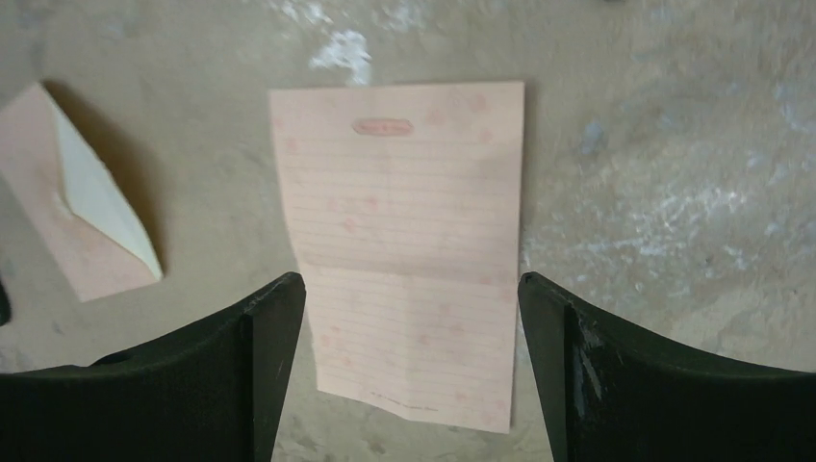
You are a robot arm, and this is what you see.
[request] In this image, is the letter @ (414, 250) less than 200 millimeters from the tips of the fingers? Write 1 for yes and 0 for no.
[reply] 1
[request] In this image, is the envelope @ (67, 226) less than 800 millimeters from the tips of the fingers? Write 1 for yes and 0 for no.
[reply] 1
